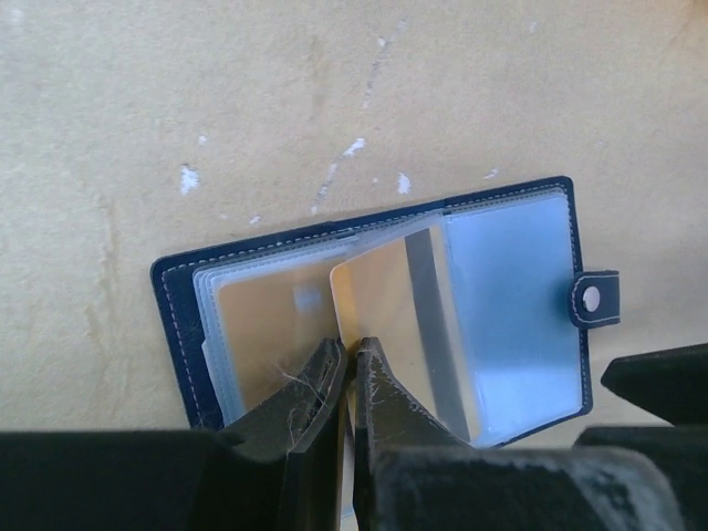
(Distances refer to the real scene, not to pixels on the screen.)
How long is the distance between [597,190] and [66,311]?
20.0 centimetres

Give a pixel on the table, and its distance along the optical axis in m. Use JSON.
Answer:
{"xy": [68, 133], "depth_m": 0.134}

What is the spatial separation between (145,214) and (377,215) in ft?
0.240

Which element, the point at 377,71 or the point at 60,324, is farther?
the point at 377,71

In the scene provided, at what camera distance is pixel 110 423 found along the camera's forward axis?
146 millimetres

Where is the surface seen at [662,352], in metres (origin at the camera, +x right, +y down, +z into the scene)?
(0.103, 0.029, 0.152)

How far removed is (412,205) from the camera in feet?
0.557

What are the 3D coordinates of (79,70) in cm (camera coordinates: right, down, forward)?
(-7.5, -5.3, 13.4)

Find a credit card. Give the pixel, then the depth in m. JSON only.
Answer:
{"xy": [393, 299], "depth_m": 0.163}

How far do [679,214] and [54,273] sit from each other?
0.825 ft

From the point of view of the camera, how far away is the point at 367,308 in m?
0.159

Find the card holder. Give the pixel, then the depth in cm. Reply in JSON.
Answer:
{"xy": [516, 293], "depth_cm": 18.6}

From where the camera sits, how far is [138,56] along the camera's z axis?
0.138 metres

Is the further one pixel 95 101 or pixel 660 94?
pixel 660 94

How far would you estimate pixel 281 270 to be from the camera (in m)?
0.157

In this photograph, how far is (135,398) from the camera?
0.147m

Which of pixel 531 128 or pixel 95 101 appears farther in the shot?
pixel 531 128

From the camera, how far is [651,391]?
154 millimetres

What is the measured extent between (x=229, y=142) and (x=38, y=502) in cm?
13.0

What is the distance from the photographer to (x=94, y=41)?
134 millimetres
